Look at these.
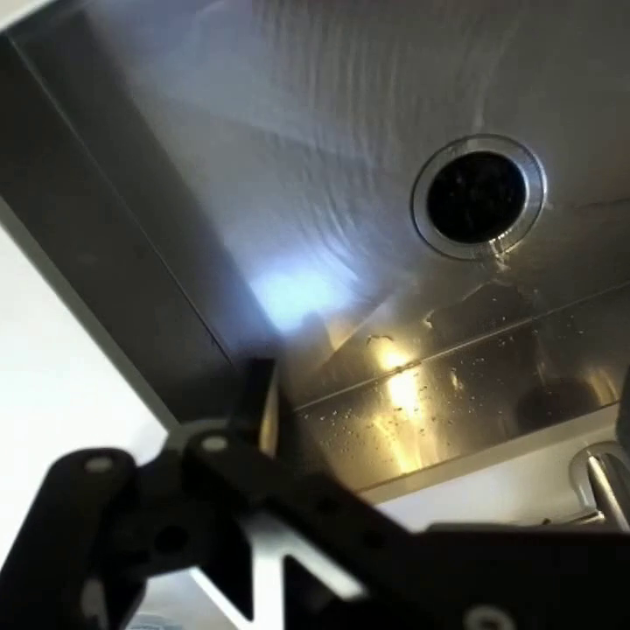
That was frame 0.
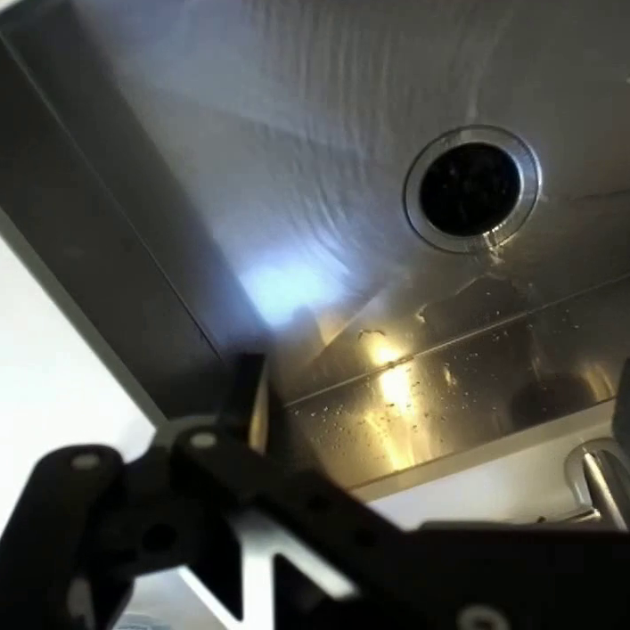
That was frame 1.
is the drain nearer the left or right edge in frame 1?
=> right
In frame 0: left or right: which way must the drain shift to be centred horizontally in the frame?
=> left
